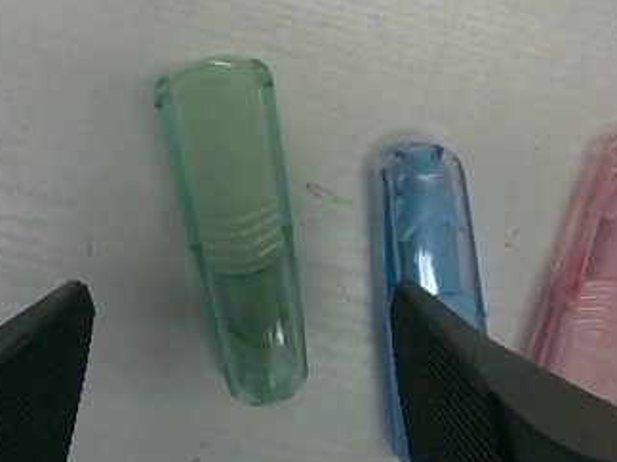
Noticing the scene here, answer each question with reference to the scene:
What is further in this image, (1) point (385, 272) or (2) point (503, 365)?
(1) point (385, 272)

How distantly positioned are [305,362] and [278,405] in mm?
15

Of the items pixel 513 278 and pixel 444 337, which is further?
pixel 513 278

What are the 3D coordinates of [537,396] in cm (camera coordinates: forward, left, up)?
(9.2, -2.8, -2.0)

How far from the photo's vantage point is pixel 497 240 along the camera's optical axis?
0.638 feet

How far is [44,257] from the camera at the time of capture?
0.176 meters

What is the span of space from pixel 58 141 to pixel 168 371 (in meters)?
0.063

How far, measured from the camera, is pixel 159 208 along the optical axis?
178 millimetres

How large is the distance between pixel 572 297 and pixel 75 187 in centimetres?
12.6

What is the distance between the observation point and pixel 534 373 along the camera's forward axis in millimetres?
100

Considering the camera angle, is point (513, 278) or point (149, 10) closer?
point (149, 10)

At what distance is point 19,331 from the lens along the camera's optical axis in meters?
0.114

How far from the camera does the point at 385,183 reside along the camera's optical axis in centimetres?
17.8

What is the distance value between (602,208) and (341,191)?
0.066 m

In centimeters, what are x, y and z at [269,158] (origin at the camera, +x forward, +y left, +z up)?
(16.9, 0.9, 1.7)

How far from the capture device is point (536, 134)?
190mm

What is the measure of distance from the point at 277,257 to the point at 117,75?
0.056 m

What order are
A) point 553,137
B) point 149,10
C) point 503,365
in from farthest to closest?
point 553,137 → point 149,10 → point 503,365

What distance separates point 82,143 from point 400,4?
0.270ft

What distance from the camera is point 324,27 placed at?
17.5cm

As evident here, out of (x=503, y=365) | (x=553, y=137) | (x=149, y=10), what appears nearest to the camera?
(x=503, y=365)

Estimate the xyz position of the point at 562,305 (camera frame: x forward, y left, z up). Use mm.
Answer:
(193, -65, -19)

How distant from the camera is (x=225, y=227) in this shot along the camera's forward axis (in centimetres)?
16.9
